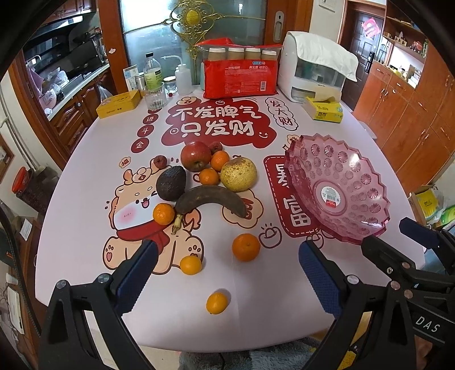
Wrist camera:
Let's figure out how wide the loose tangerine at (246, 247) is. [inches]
Somewhere near 1.8 inches.
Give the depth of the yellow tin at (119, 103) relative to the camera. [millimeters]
Maybe 519 millimeters.
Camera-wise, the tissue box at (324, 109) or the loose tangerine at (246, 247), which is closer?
Looks like the loose tangerine.
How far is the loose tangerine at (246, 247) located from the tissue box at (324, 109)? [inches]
About 21.1 inches apart.
